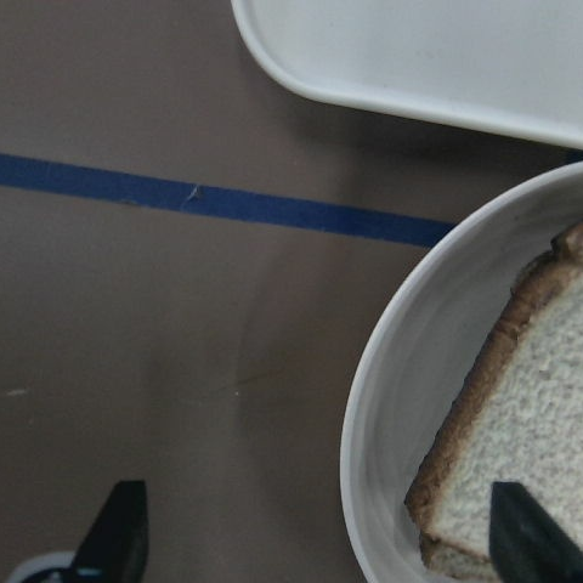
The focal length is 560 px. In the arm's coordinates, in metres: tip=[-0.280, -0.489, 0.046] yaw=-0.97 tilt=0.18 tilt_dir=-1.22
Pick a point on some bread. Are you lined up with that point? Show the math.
Bread: pixel (552, 413)
Spot straight below the gripper: (281, 427)
Offset right in the picture ≈ 0.087 m
Offset up in the picture ≈ 0.009 m
Picture right, in the arm's axes = (cos(yaw), sin(yaw)) = (cos(-0.97), sin(-0.97)) = (0.565, -0.825)
Picture up, in the arm's axes = (-sin(yaw), cos(yaw)) = (0.825, 0.565)
Move = offset right × picture right + offset up × picture up = 0.087 × (0.565, -0.825) + 0.009 × (0.825, 0.565) = (0.057, -0.067) m
New position = tip + move = (-0.280, -0.489) + (0.057, -0.067) = (-0.223, -0.556) m
Distance to move = √(0.057² + (-0.067)²) = 0.088 m
Lined up (within 0.02 m)? 0.088 ≥ 0.02, so no
